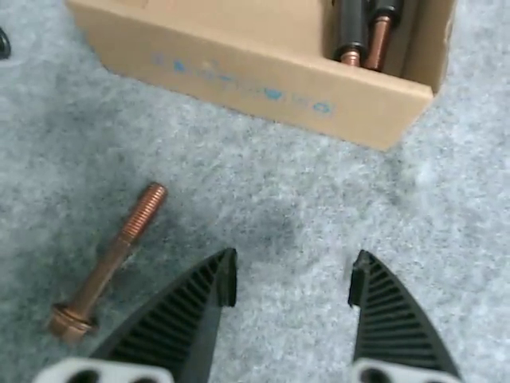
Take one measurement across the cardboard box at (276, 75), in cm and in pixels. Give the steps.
Real span ≈ 14.9 cm
Edge pixels: (124, 75), (445, 75)
Span in the image = 445 - 124 = 321 px
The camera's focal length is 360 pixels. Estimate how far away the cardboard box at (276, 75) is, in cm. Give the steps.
Distance from the camera = focal length · real span / span in the image = 360 · 14.9 / 321 = 16.7 cm
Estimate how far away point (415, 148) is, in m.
0.182
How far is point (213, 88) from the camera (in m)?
0.171
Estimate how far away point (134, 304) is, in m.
0.156
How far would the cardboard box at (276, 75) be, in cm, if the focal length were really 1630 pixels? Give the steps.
Distance from the camera = focal length · real span / span in the image = 1630 · 14.9 / 321 = 75.7 cm
